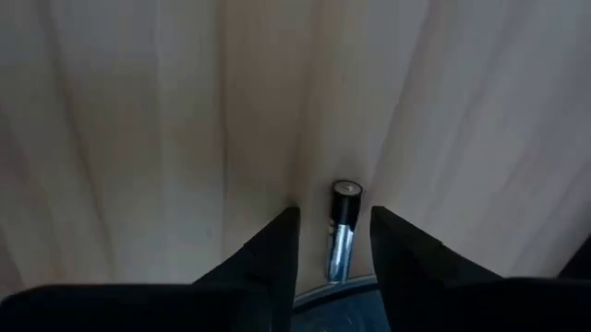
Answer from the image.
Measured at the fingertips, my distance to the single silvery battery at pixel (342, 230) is 0.7 cm.
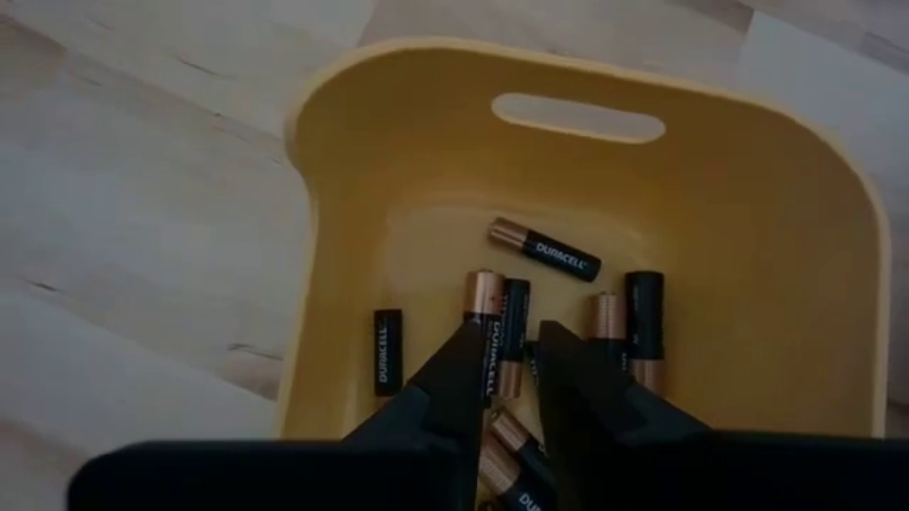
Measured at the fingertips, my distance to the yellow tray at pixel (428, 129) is 7.1 cm.
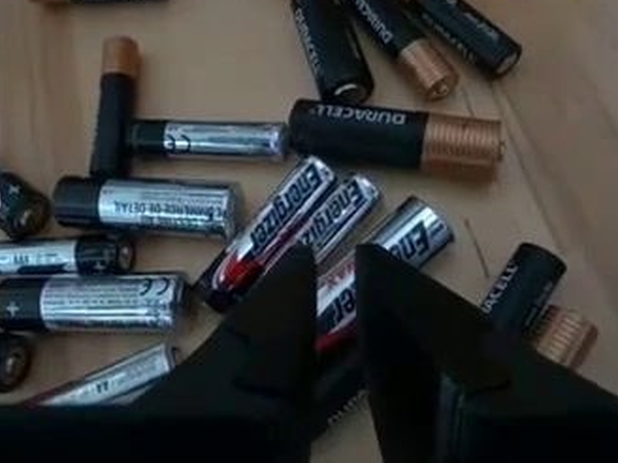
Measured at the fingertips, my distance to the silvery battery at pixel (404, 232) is 3.0 cm.
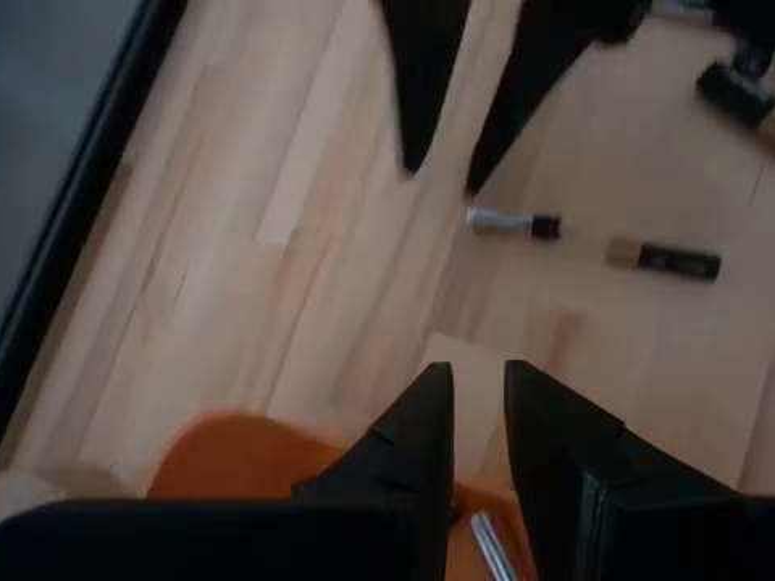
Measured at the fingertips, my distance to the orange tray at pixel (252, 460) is 13.8 cm.
